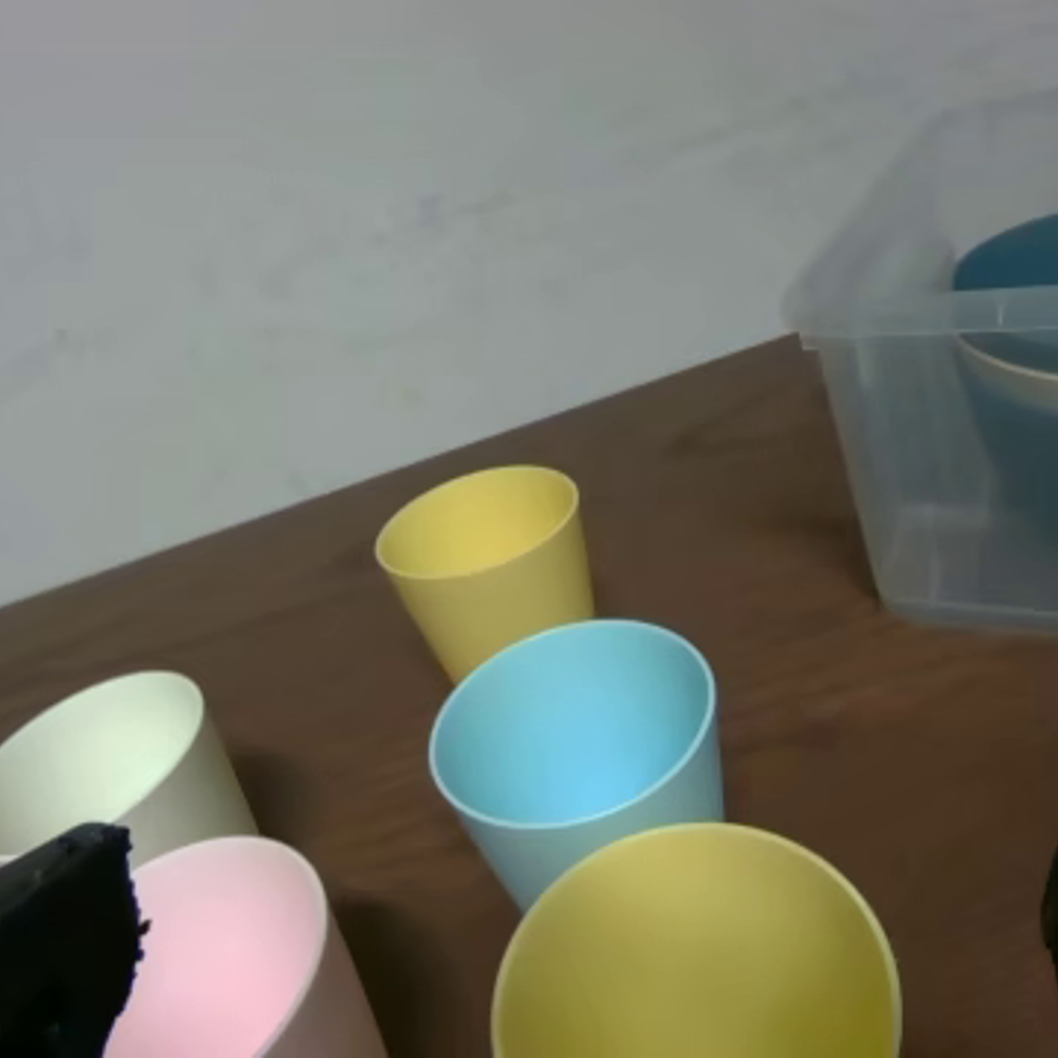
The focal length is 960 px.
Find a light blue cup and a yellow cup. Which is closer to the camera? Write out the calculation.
Light blue cup: at (574, 750), depth ≈ 31.0 cm
Yellow cup: at (697, 944), depth ≈ 22.4 cm
Comparison: 22.4 < 31.0
Answer: yellow cup
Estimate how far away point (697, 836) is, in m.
0.212
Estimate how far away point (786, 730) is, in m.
0.354
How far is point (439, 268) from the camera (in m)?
0.613
